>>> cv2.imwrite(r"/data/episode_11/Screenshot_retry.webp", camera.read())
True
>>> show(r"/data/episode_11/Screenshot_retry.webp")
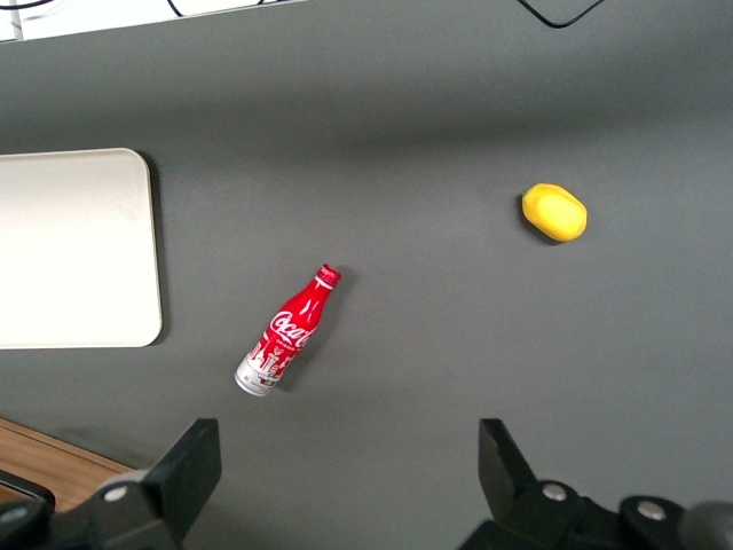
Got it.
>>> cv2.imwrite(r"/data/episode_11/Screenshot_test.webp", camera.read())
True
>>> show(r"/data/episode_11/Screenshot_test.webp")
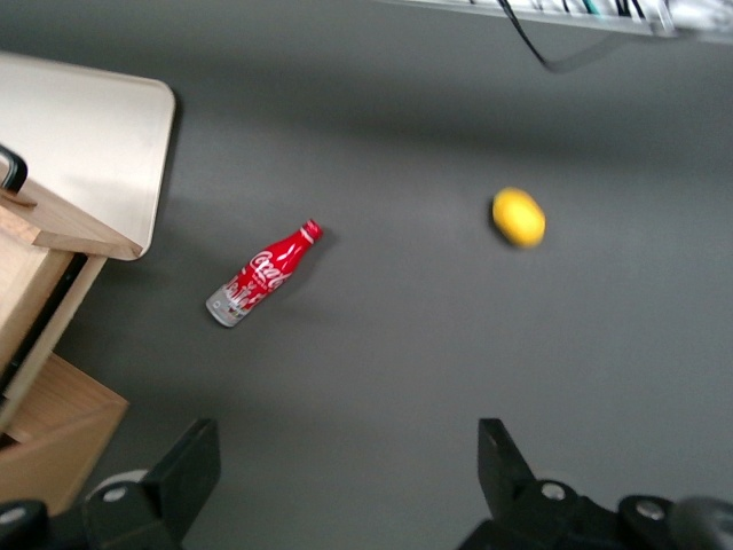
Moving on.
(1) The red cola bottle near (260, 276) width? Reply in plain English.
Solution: 0.055 meters, roughly.
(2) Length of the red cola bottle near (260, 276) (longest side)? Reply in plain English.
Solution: 0.192 meters, roughly.
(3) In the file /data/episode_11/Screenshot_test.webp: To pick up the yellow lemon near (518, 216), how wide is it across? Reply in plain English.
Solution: It's about 0.087 meters across.
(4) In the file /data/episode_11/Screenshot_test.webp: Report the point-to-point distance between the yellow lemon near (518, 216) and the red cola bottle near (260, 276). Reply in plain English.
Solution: Looks like 0.357 meters.
